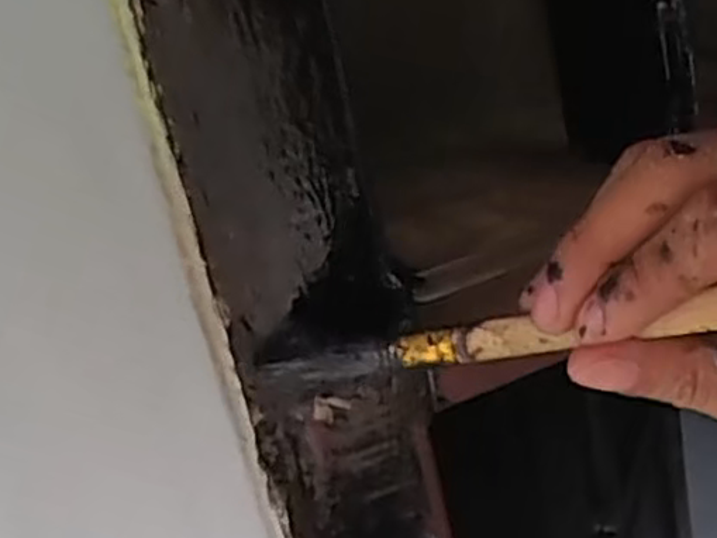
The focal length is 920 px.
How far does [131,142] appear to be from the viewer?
25.6 cm

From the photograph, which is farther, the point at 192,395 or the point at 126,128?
the point at 192,395

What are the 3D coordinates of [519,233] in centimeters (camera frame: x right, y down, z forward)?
(5.5, -1.2, 31.3)

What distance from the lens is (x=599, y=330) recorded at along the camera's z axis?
0.676ft

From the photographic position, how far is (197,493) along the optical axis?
29.3 centimetres

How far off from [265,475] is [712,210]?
0.549 ft

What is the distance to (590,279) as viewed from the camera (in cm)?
21.0

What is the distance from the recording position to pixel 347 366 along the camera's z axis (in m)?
0.263

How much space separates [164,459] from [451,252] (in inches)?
4.24

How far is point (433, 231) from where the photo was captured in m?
0.326

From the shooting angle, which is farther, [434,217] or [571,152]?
[571,152]

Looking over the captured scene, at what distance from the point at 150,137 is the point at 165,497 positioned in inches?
4.30

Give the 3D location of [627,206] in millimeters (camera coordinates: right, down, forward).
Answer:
(61, -14, 202)

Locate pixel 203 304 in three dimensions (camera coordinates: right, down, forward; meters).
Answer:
(-0.043, 0.009, 0.274)

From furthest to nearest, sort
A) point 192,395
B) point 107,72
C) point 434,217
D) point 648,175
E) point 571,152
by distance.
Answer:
point 571,152
point 434,217
point 192,395
point 107,72
point 648,175

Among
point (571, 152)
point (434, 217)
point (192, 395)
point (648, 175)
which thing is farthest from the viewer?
point (571, 152)

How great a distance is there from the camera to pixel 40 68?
250 millimetres

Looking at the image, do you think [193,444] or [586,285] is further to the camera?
[193,444]

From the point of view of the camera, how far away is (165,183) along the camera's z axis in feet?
0.855

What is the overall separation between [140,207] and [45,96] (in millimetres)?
37

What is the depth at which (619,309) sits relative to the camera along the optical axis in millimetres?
201

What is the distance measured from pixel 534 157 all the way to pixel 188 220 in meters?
0.179
